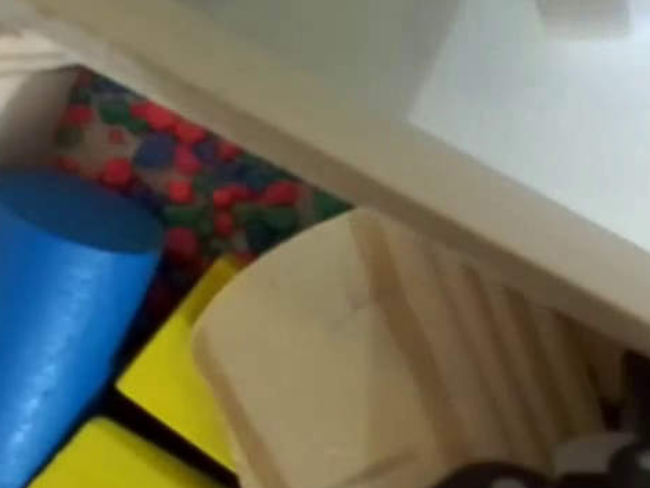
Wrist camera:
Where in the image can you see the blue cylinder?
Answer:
(x=17, y=354)
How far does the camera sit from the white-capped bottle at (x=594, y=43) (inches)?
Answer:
I can't see the white-capped bottle here.
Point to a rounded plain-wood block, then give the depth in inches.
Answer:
(x=358, y=388), 7.2 inches
